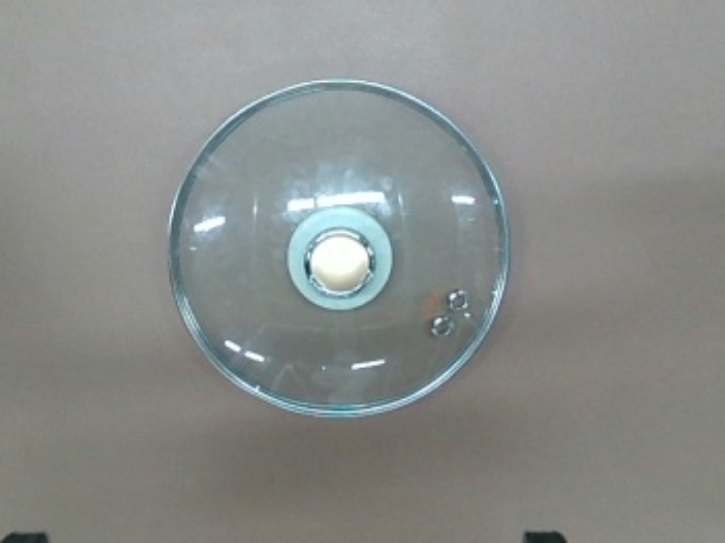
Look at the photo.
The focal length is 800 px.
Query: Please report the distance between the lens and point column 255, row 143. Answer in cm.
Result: 56 cm.
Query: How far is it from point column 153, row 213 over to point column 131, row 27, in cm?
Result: 13 cm.
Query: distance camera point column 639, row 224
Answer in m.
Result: 0.57 m.
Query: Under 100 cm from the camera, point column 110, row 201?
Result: Yes.
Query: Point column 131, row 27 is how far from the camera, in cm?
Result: 54 cm.
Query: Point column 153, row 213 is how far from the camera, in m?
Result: 0.56 m.
